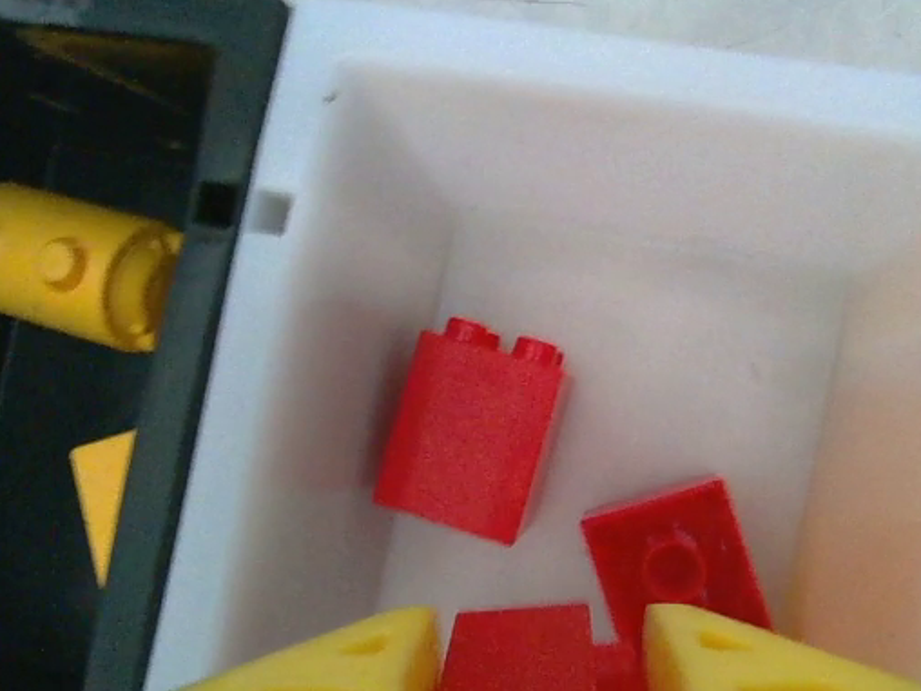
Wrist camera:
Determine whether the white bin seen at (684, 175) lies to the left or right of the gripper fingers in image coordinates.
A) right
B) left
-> A
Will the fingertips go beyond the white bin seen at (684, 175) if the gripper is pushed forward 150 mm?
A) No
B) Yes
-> B
